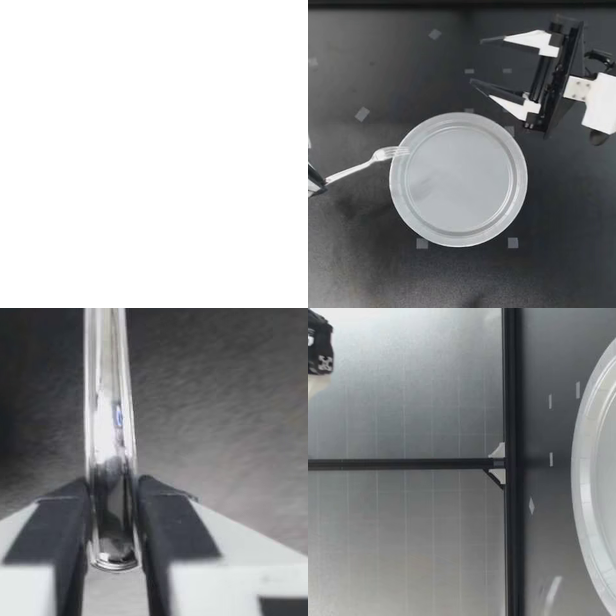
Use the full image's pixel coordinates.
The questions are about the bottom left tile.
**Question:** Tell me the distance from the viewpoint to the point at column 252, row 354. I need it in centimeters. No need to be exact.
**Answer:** That's 25 centimeters.

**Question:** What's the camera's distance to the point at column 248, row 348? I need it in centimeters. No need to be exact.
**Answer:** 25 centimeters, roughly.

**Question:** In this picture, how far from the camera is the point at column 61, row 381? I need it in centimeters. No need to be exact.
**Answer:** 23 centimeters from the camera.

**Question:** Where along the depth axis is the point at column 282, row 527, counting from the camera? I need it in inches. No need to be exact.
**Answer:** The depth is 10 inches.

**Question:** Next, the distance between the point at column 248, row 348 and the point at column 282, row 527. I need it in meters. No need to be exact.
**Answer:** approx 0.08 meters

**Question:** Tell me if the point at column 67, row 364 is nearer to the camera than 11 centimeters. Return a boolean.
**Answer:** False

